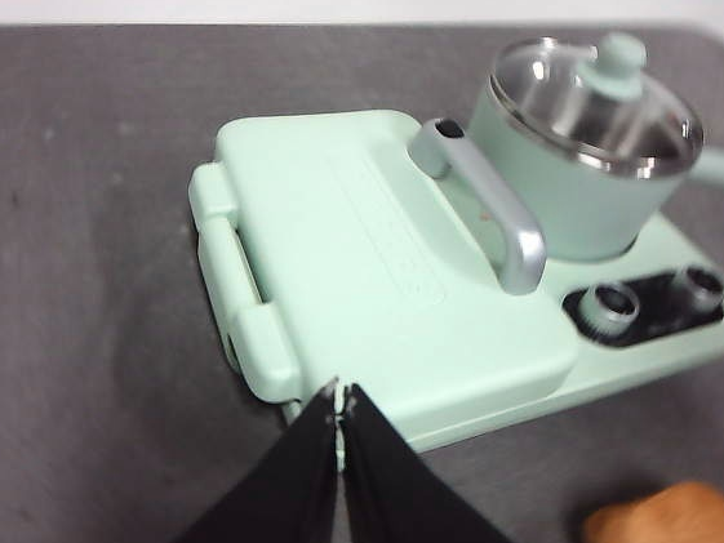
[request] what's the in-plane offset to the lid at (586, 101) from the tool tip's line
(A) 17 centimetres to the left; 3 centimetres down (B) 17 centimetres to the right; 3 centimetres down (C) 17 centimetres to the right; 3 centimetres up (D) 17 centimetres to the left; 3 centimetres up
[reply] C
[request] Please report the distance between the fingertips and the knob at (609, 305).
(A) 9 centimetres (B) 5 centimetres (C) 17 centimetres (D) 31 centimetres
[reply] D
[request] tcp to the lid at (586, 101) along the approach axis, how far
(A) 21 centimetres (B) 9 centimetres (C) 32 centimetres (D) 13 centimetres
[reply] C
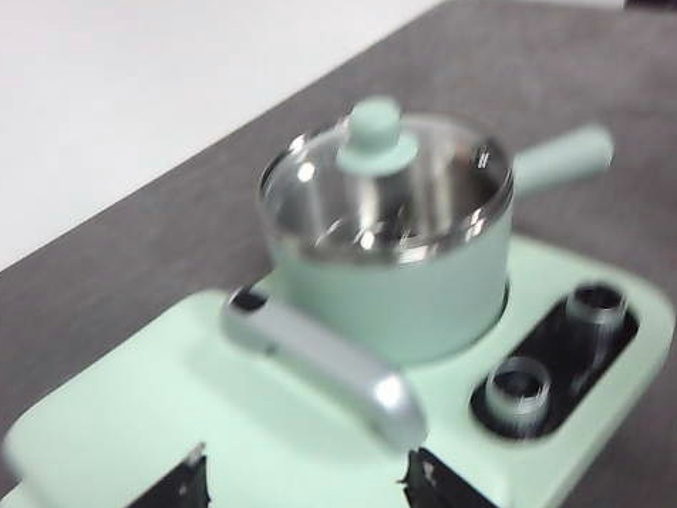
[request] what's the in-plane offset to the lid from the tool tip's line
(A) 5 centimetres to the right; 1 centimetre up (B) 5 centimetres to the left; 1 centimetre up
[reply] A
[request] tcp to the lid along the approach axis, how far
(A) 63 centimetres (B) 29 centimetres (C) 13 centimetres
[reply] B
